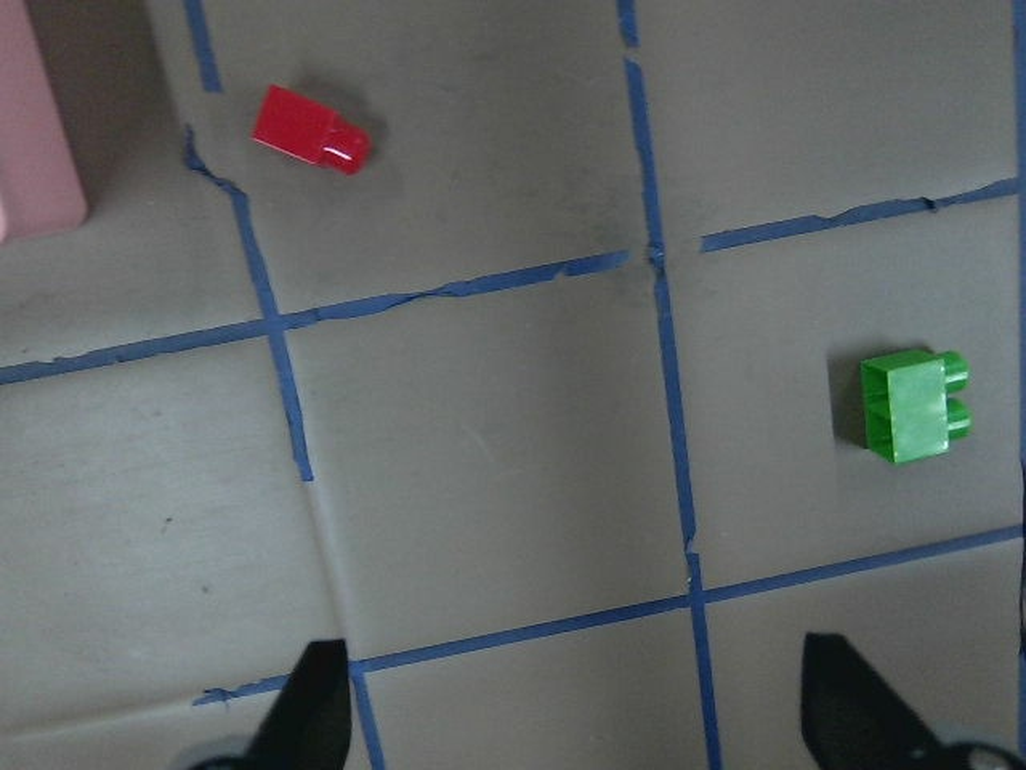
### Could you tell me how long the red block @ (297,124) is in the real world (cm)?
It comes to about 5.9 cm.

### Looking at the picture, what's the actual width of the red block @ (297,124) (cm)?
Close to 3.0 cm.

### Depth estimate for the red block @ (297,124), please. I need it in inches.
I'd estimate 15.8 in.

